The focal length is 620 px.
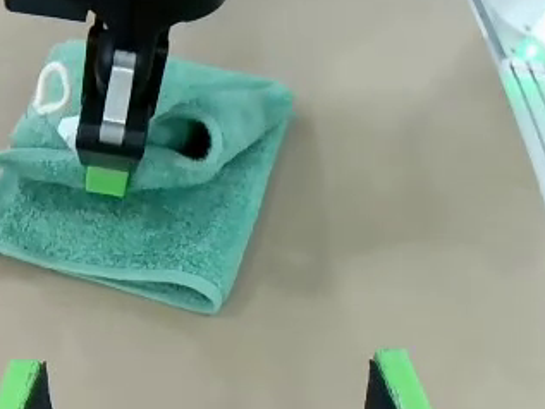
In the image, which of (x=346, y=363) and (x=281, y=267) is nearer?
(x=346, y=363)

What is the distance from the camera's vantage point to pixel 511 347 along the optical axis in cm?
37.0

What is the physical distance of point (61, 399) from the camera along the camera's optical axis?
0.307m

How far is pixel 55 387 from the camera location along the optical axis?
31.0 cm

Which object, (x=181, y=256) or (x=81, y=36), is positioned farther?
(x=81, y=36)

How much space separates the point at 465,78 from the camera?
1.686 feet

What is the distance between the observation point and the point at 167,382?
1.064 ft

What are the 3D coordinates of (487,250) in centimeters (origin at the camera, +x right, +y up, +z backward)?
(14.8, -3.1, -41.0)

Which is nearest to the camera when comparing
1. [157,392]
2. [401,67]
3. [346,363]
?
[157,392]

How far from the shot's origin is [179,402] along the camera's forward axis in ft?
1.044

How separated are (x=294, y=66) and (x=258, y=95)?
7.2 centimetres

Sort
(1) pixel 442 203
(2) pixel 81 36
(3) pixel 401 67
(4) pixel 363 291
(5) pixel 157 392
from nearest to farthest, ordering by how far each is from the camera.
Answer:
(5) pixel 157 392 → (4) pixel 363 291 → (1) pixel 442 203 → (2) pixel 81 36 → (3) pixel 401 67

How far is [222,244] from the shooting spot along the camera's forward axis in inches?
14.80

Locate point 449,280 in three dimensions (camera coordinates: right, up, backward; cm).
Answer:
(11.5, -4.9, -39.1)

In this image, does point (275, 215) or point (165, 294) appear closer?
point (165, 294)

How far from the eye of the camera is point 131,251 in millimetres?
362

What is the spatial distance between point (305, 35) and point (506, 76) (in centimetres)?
35.7

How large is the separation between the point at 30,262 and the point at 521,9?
70.6cm

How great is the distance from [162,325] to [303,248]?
0.101 metres

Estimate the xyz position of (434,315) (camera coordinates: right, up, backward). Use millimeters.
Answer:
(101, -68, -374)

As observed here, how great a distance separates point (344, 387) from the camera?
33.8cm

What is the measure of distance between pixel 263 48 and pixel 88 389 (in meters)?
0.302

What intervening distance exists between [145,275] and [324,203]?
0.130 meters
